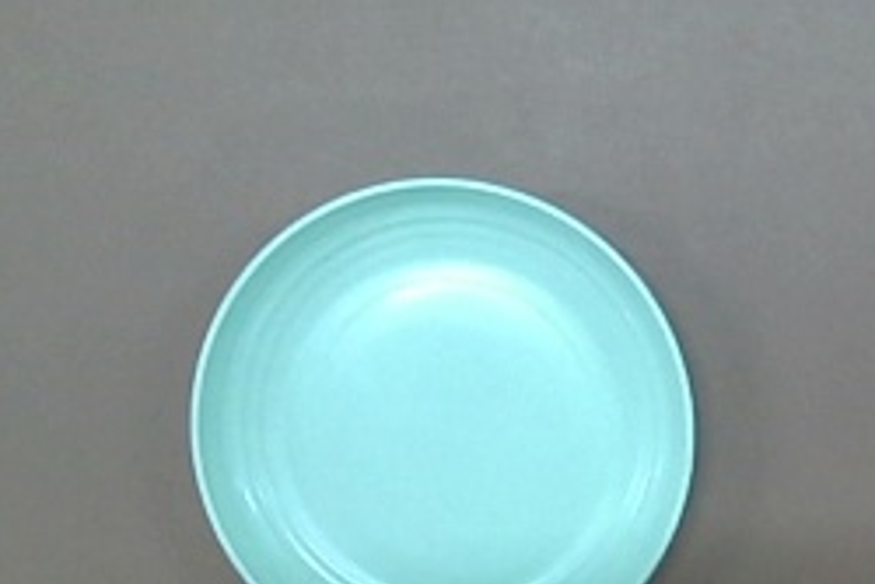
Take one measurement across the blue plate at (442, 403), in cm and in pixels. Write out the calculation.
True size ≈ 19.5 cm
Opposite edges: (194, 430), (691, 430)
Size in the image = 691 - 194 = 497 px
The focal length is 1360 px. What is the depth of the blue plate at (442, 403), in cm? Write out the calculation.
Distance = focal length · true size / size in the image = 1360 · 19.5 / 497 = 53.4 cm
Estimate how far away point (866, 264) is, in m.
0.54
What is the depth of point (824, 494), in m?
0.56
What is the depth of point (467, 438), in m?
0.55
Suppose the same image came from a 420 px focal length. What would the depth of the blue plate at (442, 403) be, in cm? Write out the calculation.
Distance = focal length · true size / size in the image = 420 · 19.5 / 497 = 16.5 cm
